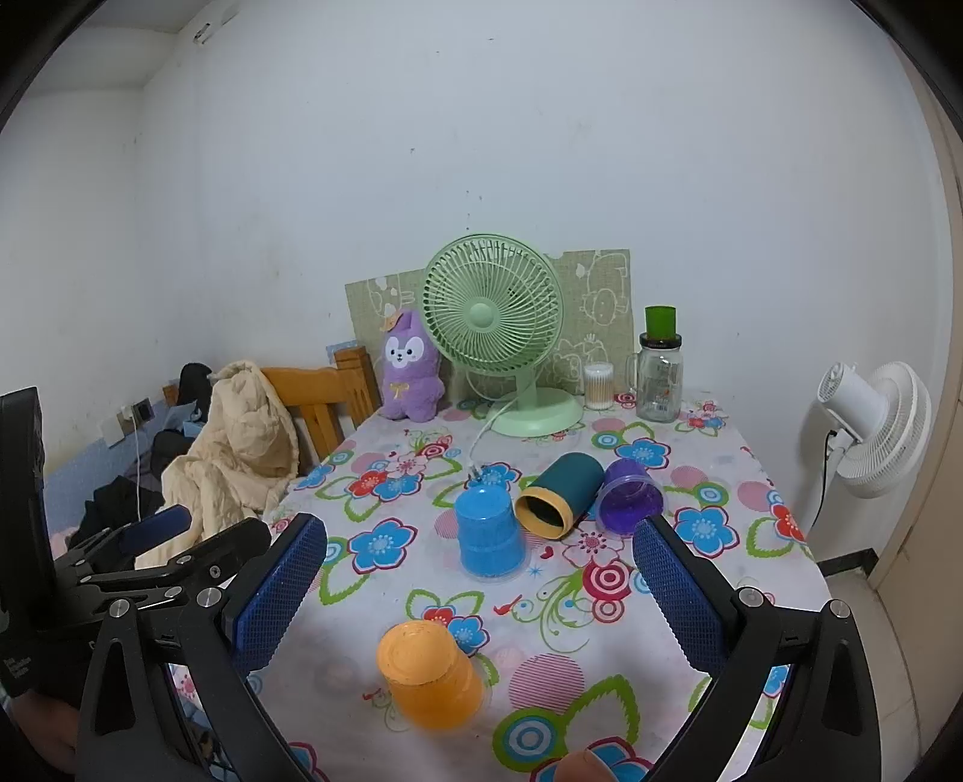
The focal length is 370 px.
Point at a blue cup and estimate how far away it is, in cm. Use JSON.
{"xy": [489, 533], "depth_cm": 31.9}
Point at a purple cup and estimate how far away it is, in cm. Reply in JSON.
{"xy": [630, 495], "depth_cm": 36.6}
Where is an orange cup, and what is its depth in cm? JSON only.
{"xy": [436, 688], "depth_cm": 17.7}
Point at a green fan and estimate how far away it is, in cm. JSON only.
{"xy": [489, 292], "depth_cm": 48.5}
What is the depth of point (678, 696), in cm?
18.5
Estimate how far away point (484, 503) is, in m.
0.332
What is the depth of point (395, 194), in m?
0.650
